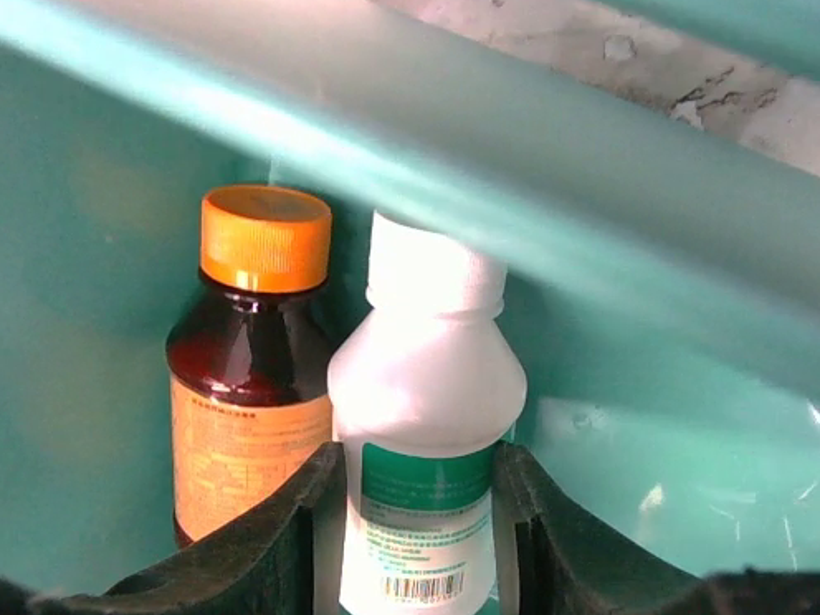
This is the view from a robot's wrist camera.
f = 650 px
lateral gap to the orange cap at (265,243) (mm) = left 33
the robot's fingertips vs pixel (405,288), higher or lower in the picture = lower
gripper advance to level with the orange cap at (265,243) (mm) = 30
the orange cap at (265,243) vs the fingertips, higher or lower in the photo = higher
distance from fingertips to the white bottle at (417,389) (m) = 0.021
